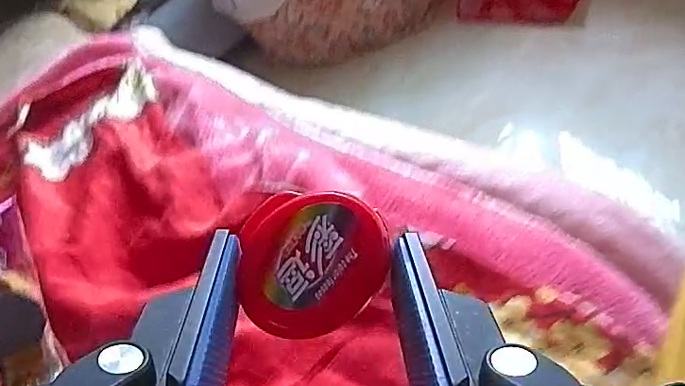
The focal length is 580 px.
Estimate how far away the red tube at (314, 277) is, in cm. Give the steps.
Actual size ~ 3.0 cm
Edges: (313, 193), (315, 337)
Size in the image = sqrt((315 - 313)**2 + (337 - 193)**2) = 144 px
Depth = focal length * actual size / size in the image = 580 * 3.0 / 144 = 12.1 cm
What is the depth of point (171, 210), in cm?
32.9
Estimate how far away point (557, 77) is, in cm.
110.3
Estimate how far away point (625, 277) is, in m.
0.223
